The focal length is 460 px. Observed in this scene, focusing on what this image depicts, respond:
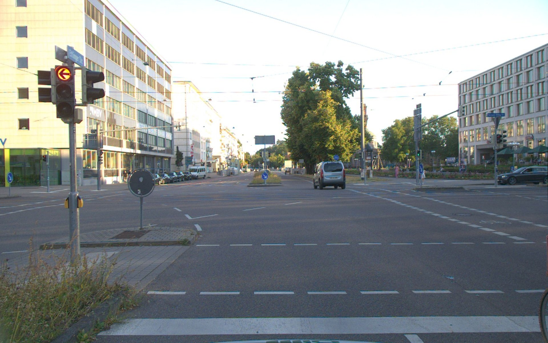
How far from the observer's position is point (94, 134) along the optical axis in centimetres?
5569

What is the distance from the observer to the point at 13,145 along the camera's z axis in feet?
171

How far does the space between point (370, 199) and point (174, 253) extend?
14132 millimetres

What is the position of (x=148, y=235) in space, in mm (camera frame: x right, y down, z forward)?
(-3018, 1466, 10713)

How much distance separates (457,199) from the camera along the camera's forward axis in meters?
20.5

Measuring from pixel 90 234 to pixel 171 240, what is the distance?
2.43m

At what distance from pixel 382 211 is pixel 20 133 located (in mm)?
48836

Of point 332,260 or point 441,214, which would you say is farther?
point 441,214

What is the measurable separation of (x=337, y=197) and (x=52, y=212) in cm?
1281

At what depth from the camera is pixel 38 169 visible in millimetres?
48562

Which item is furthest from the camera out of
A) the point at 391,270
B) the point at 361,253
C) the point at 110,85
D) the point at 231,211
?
the point at 110,85

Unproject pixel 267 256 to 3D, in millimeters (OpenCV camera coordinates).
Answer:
(-197, 1555, 8535)

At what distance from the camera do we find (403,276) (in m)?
6.84

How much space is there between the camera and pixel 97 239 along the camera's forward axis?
33.5 feet

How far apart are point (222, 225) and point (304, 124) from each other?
51.5 meters

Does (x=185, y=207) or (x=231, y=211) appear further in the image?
(x=185, y=207)

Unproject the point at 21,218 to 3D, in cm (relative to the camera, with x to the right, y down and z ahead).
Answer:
(-936, 171, 1681)

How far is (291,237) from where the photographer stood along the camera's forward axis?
35.5 ft

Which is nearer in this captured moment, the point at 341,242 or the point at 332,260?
the point at 332,260

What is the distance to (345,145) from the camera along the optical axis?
6000 centimetres

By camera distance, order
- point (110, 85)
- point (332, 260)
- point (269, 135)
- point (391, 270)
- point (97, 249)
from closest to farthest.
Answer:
point (391, 270) → point (332, 260) → point (97, 249) → point (269, 135) → point (110, 85)

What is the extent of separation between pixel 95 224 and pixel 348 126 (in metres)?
49.5

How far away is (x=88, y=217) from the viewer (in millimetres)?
16219
